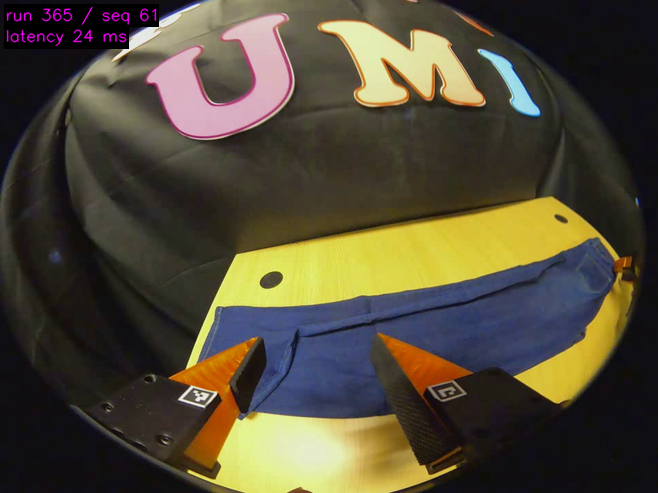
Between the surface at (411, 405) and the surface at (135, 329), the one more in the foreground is the surface at (411, 405).
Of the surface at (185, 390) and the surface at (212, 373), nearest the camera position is the surface at (185, 390).
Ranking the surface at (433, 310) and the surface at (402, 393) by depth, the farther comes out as the surface at (433, 310).
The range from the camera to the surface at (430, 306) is 25.9 centimetres.
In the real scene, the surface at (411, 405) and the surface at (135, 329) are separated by 71.3 centimetres, point to point.
